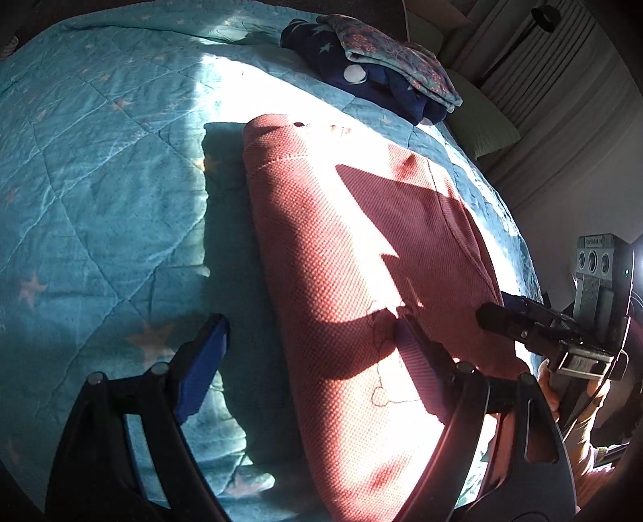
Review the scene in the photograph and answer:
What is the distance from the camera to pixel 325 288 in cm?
10.2

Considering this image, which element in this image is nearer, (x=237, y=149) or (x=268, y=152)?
(x=268, y=152)

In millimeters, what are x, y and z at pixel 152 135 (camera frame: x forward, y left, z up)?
(147, 126, 95)

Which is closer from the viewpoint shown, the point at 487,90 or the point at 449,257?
the point at 449,257

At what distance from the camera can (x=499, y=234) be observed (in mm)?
366

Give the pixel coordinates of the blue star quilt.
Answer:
(101, 181)

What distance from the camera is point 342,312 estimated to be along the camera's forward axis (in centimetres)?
10.0

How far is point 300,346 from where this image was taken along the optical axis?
3.84 inches

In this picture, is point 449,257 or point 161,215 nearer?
point 161,215

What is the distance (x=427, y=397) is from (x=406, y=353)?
0.025m

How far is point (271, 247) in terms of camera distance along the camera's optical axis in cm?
11.8

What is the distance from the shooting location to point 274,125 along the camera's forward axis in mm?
143

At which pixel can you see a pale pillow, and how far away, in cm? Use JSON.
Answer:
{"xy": [482, 129], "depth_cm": 75.6}

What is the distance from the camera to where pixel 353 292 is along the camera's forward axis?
0.342 ft

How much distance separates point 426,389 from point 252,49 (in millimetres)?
472

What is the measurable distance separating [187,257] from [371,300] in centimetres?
9.7

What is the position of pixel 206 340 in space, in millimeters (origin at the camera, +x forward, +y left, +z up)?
(86, 41, -33)

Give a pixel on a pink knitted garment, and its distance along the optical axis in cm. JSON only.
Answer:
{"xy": [342, 241], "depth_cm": 11.3}

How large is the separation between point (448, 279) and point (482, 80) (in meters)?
1.365

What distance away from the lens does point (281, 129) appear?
138 mm
